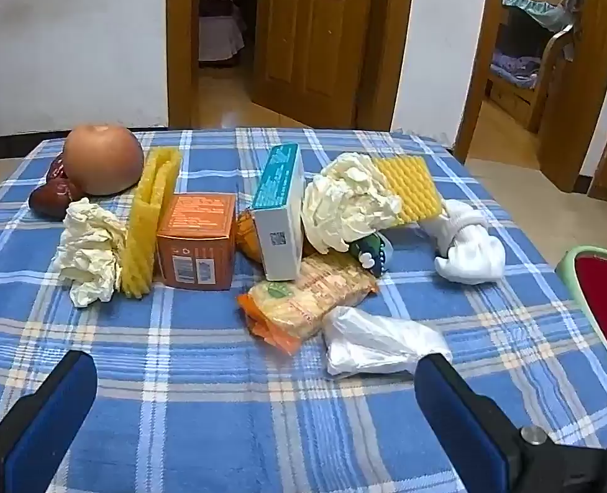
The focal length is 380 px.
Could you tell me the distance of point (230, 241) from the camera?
0.730 ft

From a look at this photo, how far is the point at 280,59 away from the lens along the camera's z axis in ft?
6.630

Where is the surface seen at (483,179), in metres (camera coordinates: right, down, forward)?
(0.961, -0.351, 1.854)

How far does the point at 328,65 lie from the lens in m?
1.807

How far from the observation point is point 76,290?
0.211 m

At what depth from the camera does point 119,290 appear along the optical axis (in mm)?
226

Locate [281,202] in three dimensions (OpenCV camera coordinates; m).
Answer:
(-0.011, -0.023, 0.198)

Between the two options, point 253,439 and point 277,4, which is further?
point 277,4

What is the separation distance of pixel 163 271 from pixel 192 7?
1457 mm

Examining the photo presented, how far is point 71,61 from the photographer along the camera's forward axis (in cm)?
127.5

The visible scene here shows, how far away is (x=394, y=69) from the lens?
1474 millimetres

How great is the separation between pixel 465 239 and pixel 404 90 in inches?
58.43

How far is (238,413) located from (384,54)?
1.582 m

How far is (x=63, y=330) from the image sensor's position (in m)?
0.197

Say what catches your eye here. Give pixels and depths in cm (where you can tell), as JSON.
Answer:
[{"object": "apple-like fruit", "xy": [104, 158], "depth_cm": 28.8}, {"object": "blue plaid table", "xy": [200, 425], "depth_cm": 16.9}, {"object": "clear plastic bag", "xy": [377, 341]}, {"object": "orange box", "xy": [196, 241], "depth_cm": 21.7}, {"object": "snack wrapper", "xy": [302, 297], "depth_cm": 21.8}]

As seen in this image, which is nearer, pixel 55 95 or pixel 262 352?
pixel 262 352

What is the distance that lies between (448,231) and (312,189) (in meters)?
0.117
